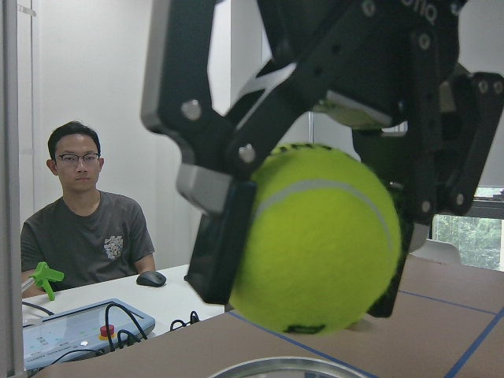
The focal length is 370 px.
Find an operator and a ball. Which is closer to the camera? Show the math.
Operator: pixel (82, 228), depth ≈ 139.3 cm
Ball: pixel (323, 236), depth ≈ 10.6 cm
Compare the depths: 10.6 < 139.3
Closer to the camera: ball
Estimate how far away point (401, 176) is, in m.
0.15
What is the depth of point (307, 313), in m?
0.11
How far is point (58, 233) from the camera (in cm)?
135.5
